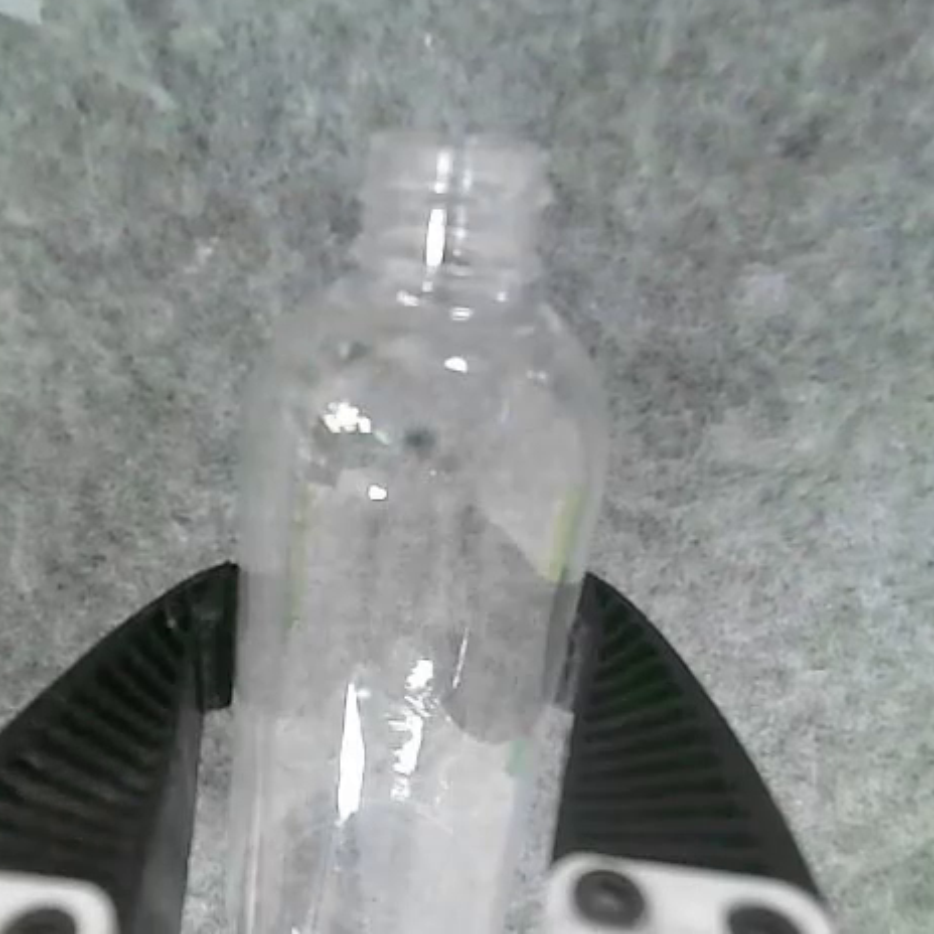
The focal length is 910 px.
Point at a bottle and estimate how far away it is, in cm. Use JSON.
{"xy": [427, 449], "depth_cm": 13.4}
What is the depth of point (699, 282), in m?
0.140
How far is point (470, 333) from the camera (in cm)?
12.9
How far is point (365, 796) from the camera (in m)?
0.150
